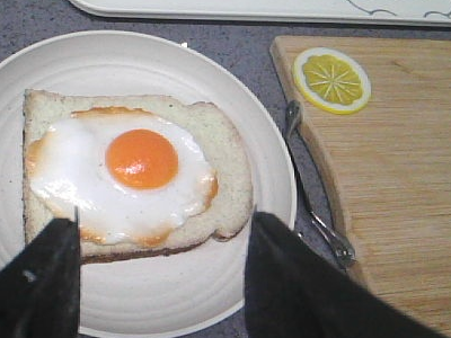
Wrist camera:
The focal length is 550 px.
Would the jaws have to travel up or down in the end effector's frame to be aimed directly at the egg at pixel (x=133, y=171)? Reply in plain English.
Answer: In the gripper's frame, pointing straight at the egg at pixel (x=133, y=171) requires the gripper to move down.
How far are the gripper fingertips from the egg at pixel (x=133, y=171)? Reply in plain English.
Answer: The distance from the fingertips to the egg at pixel (x=133, y=171) is 195 mm.
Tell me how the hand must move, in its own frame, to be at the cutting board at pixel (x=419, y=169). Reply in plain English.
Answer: In the end effector's frame, the offset from the fingertips to the cutting board at pixel (x=419, y=169) is 176 mm to the right, 87 mm down and 238 mm forward.
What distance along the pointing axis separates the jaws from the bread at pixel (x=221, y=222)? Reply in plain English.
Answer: Counting only the direction the gripper points, the bread at pixel (x=221, y=222) is ahead of the jaw tips by 178 mm.
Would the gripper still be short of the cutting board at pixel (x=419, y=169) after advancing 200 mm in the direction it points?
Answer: Yes.
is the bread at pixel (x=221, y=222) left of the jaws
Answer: No.
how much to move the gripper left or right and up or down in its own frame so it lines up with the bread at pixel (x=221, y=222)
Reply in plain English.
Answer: To line the gripper up with the bread at pixel (x=221, y=222) in its own frame, it should move 37 mm to the right and 91 mm down.
